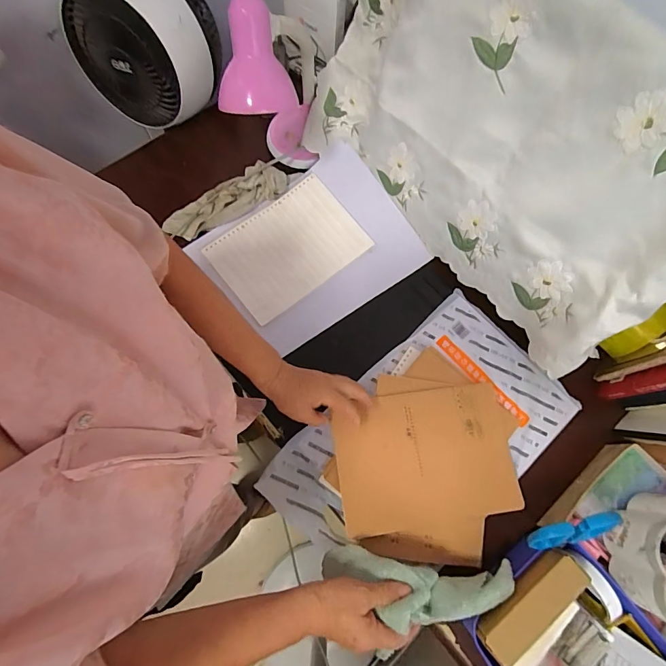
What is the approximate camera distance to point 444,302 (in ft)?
2.15

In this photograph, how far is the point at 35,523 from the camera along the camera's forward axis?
0.20 m

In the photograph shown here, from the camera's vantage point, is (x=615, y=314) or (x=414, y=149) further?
(x=414, y=149)

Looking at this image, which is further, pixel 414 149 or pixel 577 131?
pixel 414 149

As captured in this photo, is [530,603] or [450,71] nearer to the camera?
[530,603]

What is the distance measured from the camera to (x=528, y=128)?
0.51 metres

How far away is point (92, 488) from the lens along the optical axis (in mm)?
226

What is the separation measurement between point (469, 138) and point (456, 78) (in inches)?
3.19

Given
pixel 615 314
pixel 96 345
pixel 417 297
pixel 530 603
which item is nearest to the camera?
pixel 96 345

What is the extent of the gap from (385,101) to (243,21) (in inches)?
9.49

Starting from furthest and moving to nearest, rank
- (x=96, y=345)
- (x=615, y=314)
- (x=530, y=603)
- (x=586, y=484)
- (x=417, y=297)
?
(x=417, y=297)
(x=586, y=484)
(x=615, y=314)
(x=530, y=603)
(x=96, y=345)

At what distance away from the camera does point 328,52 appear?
2.438 feet

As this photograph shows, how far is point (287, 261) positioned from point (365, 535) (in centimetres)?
44.8

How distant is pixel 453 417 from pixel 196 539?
0.38 m

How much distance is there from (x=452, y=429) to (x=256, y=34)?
23.53 inches

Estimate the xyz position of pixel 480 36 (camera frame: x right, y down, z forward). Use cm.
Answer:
(19.1, -38.4, 49.4)

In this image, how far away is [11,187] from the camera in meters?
0.20

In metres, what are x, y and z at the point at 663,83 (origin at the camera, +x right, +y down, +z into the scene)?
(0.355, -0.267, 0.409)

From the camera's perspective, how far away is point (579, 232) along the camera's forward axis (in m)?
0.52

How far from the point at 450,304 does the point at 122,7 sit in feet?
2.27

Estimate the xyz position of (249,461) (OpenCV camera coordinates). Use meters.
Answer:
(-0.267, 0.413, 1.223)

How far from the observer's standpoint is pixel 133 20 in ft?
1.95

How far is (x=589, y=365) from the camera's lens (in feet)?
2.07
